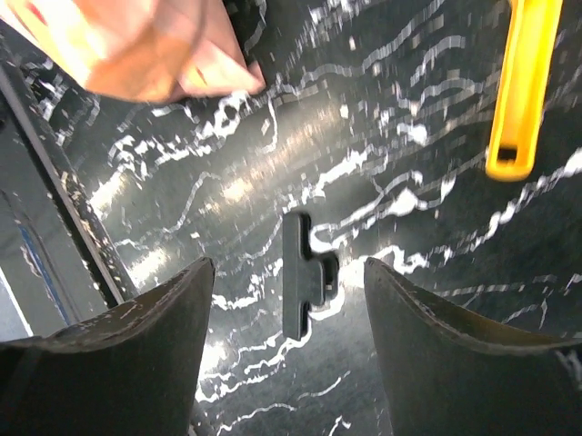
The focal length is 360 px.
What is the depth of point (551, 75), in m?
0.22
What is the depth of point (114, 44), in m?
0.20
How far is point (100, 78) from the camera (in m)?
0.22
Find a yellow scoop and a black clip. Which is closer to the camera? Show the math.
Yellow scoop: at (534, 17), depth ~ 19.9 cm
Black clip: at (310, 272), depth ~ 27.7 cm
Compare the depths: 19.9 < 27.7
Closer to the camera: yellow scoop
